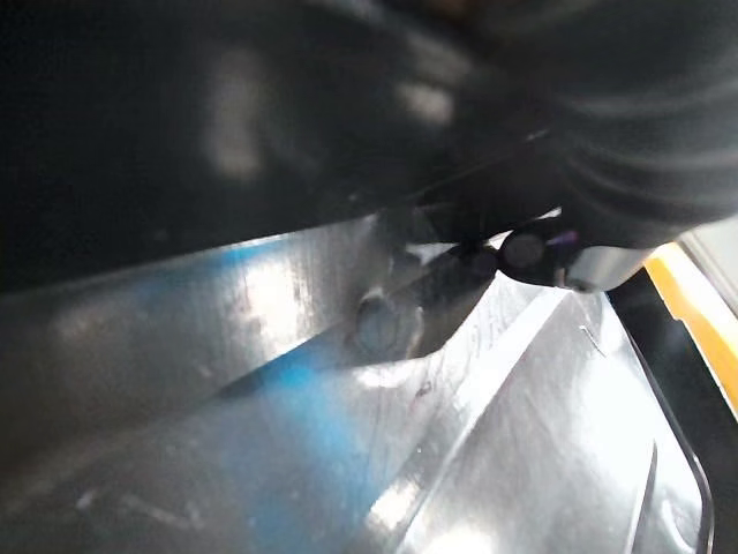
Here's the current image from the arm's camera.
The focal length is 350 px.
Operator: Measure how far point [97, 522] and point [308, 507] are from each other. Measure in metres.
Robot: 0.031 m
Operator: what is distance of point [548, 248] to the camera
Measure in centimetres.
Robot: 7.7 cm
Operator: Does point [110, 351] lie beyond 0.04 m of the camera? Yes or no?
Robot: Yes
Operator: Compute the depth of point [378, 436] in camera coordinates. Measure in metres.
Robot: 0.077 m
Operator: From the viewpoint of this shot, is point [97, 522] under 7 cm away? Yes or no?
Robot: Yes
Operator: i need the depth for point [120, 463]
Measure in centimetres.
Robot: 4.9 cm
